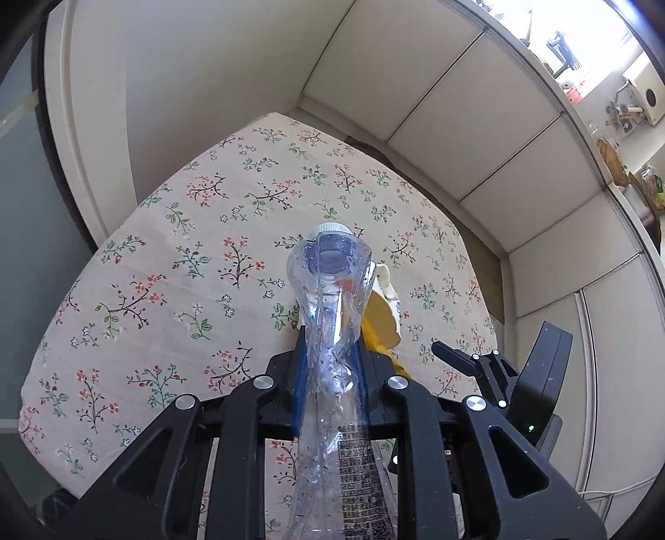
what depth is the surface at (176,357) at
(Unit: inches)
7.6 inches
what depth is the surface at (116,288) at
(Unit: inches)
7.2 inches
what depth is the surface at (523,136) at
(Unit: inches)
25.2 inches
